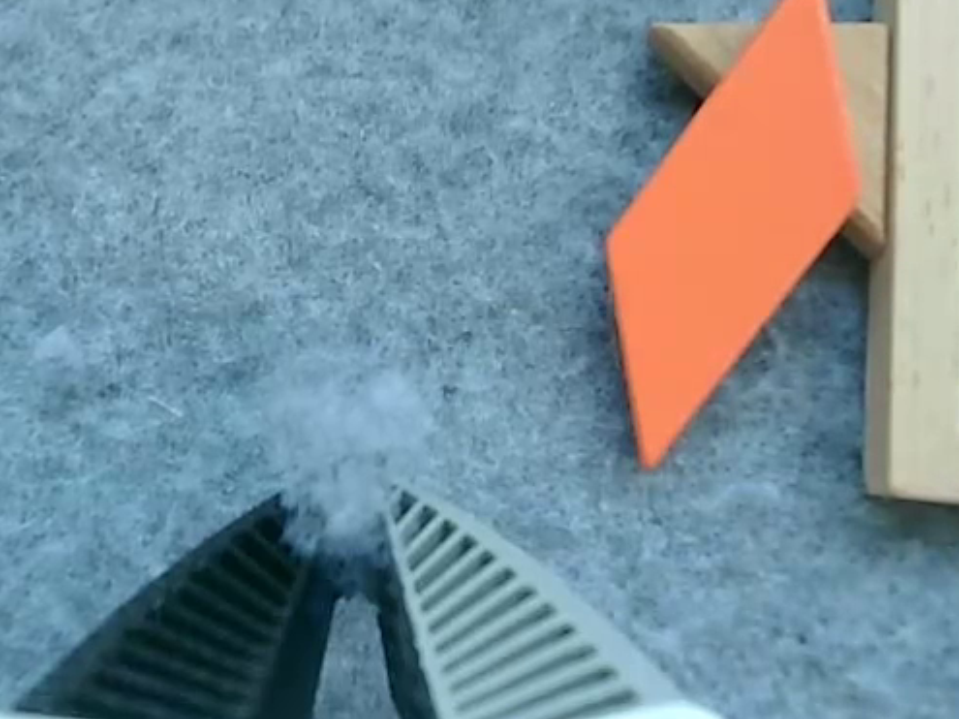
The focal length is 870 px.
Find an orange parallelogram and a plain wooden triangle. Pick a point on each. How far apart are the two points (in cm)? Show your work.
Orange parallelogram: pixel (737, 212), depth ≈ 11.5 cm
Plain wooden triangle: pixel (708, 51), depth ≈ 12.6 cm
Difference across the image ≈ 2.5 cm
Depth difference = 12.6 - 11.5 = 1.1 cm
Total distance = sqrt(difference across the image^2 + depth difference^2) = sqrt(2.5^2 + 1.1^2) = 2.7 cm
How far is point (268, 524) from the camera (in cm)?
11.4
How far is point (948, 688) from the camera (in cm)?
12.0
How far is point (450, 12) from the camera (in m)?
0.14
